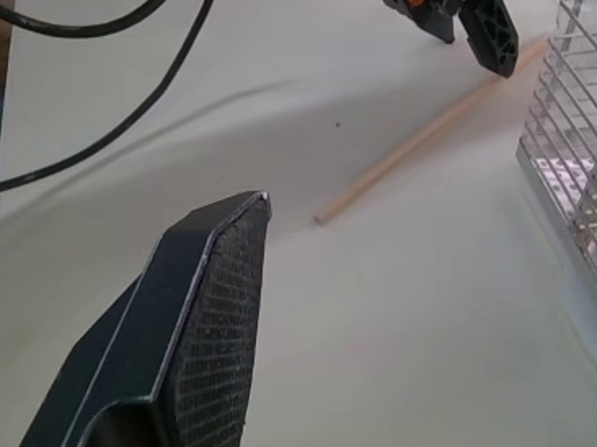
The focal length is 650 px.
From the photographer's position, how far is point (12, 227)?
1.087 ft

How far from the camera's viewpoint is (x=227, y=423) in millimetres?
78

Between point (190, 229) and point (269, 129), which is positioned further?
point (269, 129)

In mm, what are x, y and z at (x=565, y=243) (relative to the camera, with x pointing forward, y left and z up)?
(313, -132, -10)

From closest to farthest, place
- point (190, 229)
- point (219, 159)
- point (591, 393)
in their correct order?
point (190, 229) → point (591, 393) → point (219, 159)

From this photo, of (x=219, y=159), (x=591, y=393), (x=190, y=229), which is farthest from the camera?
(x=219, y=159)

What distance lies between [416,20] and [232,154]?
0.127m

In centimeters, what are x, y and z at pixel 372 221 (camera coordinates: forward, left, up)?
(32.8, -3.8, 0.2)

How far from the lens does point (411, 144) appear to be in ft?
1.189

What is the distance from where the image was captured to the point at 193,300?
6.9cm

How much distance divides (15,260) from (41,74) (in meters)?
0.147

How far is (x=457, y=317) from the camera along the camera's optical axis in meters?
0.290

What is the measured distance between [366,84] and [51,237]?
20.4 cm

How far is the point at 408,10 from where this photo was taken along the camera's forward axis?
1.130 feet

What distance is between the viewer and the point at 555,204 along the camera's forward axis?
32.1 cm

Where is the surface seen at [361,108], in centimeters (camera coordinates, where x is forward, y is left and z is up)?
(38.6, -3.8, 7.0)

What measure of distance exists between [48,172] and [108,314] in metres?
0.305

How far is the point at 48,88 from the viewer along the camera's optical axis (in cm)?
40.0

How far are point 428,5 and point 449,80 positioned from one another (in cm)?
7.1

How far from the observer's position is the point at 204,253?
2.94 inches

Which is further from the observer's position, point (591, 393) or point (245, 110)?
point (245, 110)

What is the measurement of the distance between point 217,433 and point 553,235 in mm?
281

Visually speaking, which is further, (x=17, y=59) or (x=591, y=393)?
(x=17, y=59)
